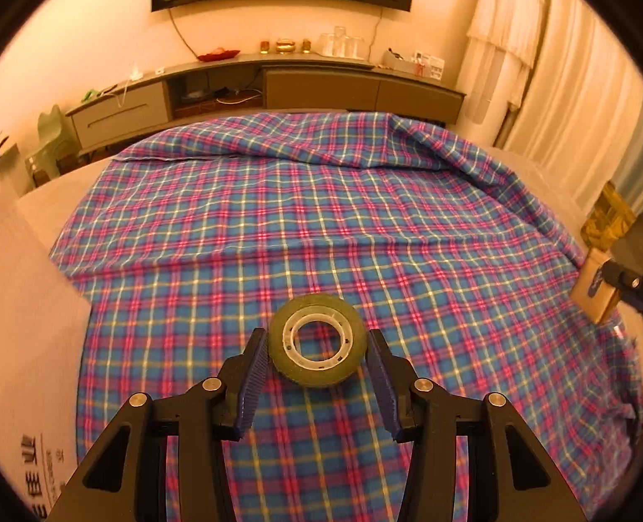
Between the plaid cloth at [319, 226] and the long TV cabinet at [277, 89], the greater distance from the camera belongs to the long TV cabinet.
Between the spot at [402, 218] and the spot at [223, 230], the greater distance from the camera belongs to the spot at [402, 218].
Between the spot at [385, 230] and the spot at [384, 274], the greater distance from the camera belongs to the spot at [385, 230].
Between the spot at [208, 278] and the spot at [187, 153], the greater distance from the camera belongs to the spot at [187, 153].
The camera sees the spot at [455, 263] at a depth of one hundred eighty-one millimetres.
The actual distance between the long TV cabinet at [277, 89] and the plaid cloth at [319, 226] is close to one thousand one hundred fifty-five millimetres.
